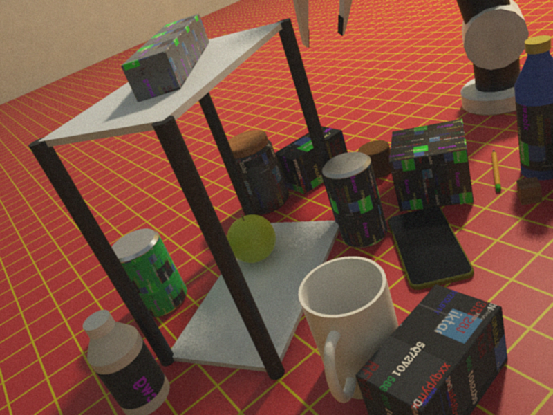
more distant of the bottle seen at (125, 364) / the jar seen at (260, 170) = The jar
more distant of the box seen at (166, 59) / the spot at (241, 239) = The spot at (241, 239)
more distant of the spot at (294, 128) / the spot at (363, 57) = The spot at (363, 57)
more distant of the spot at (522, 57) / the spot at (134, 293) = The spot at (522, 57)
